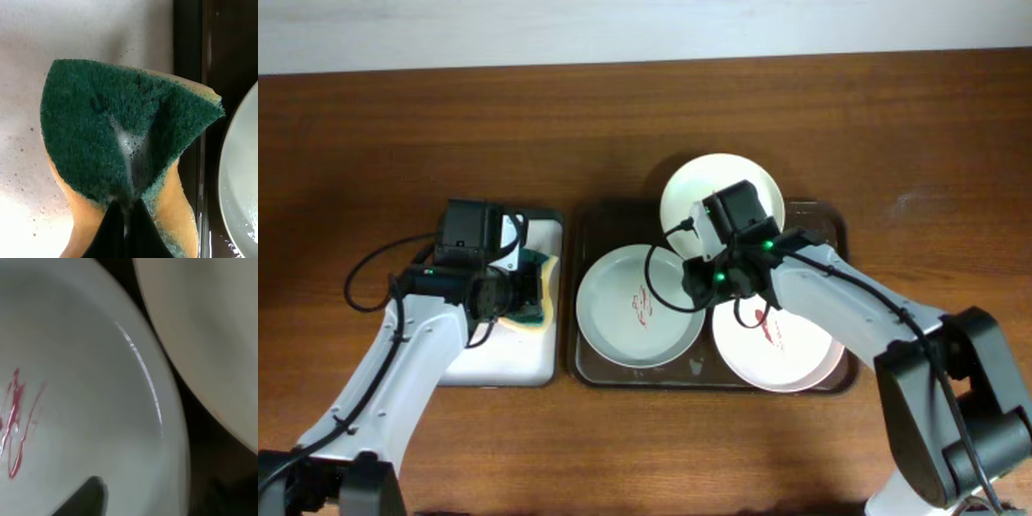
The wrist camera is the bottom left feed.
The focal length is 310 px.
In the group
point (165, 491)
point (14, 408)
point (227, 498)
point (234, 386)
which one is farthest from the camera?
point (14, 408)

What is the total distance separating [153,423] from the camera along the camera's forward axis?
0.410 ft

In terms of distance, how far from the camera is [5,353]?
0.476 feet

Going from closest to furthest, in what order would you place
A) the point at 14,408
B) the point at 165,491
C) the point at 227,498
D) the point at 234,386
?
the point at 227,498
the point at 234,386
the point at 165,491
the point at 14,408

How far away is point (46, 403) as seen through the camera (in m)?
0.141

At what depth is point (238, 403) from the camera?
10.3 centimetres

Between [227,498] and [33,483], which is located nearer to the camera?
[227,498]

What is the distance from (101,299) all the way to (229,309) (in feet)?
0.171

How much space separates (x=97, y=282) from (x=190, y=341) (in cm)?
4.9

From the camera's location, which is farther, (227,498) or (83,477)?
(83,477)

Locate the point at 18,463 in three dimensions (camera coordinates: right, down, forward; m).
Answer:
(-0.052, 0.036, 0.148)

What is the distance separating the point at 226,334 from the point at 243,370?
1.4cm

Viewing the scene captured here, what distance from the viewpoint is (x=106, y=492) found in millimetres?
135

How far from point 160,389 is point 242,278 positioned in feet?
0.167

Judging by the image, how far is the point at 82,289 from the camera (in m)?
0.129

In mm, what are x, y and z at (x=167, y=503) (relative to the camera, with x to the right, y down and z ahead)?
(16, 48, 126)

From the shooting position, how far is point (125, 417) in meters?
0.129

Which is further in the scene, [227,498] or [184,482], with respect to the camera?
[184,482]

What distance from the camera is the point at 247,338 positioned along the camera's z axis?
10.6cm

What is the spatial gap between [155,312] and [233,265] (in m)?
0.031

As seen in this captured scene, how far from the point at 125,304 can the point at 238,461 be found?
7.6 centimetres

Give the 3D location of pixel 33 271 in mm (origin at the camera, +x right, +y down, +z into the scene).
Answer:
(-41, -50, 134)

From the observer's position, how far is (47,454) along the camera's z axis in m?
0.143
